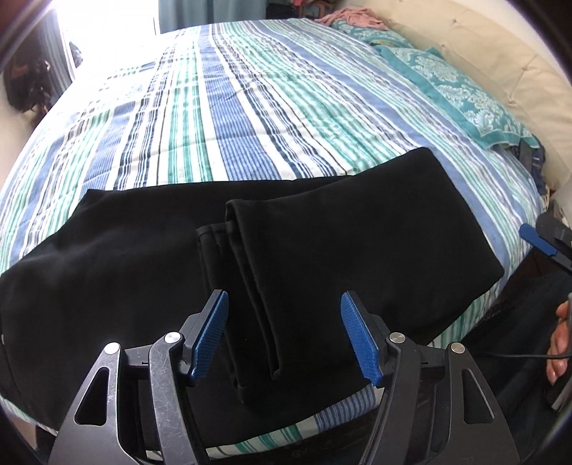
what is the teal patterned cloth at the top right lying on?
The teal patterned cloth is lying on the striped sheet.
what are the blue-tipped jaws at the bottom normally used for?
They're used for gripping and picking things up.
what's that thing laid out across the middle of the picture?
a partly folded black garment
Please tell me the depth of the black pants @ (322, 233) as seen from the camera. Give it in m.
Roughly 0.163 metres.
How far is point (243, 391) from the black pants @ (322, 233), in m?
Roughly 0.125 metres.
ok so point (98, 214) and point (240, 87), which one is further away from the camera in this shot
Point (240, 87).
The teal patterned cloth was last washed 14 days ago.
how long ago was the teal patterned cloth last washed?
14 days ago
